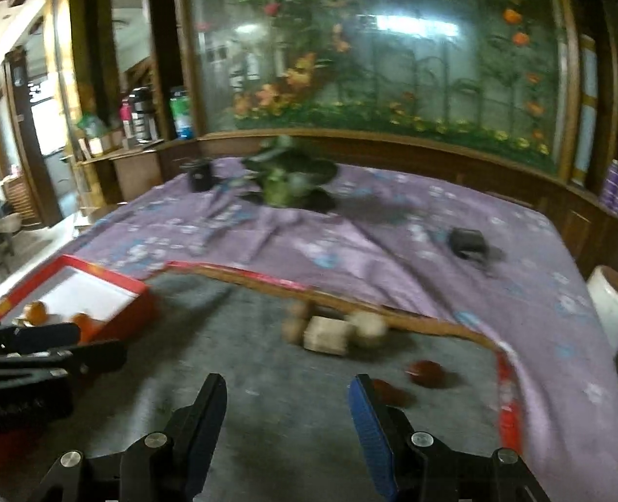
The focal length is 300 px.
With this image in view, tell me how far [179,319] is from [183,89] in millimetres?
1543

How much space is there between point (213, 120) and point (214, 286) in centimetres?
145.0

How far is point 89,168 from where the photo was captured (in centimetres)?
172.2

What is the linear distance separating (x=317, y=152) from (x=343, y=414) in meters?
0.364

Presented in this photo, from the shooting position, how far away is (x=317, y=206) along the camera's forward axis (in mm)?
471

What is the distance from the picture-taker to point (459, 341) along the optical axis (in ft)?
0.730

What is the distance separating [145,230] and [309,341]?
1.234ft

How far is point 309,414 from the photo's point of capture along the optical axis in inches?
7.24

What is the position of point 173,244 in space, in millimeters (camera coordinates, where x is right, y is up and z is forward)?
(-193, 15, 403)

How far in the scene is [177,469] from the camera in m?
0.055

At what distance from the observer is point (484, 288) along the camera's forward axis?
1.001ft

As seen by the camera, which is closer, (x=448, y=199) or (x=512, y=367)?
(x=512, y=367)

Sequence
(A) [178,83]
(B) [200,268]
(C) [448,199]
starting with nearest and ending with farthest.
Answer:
(B) [200,268], (C) [448,199], (A) [178,83]

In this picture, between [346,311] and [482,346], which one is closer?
[482,346]

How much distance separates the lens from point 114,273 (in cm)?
28.8

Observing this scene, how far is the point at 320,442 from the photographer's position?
16.4cm

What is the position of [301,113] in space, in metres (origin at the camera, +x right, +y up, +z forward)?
(-0.021, 0.660, 1.329)
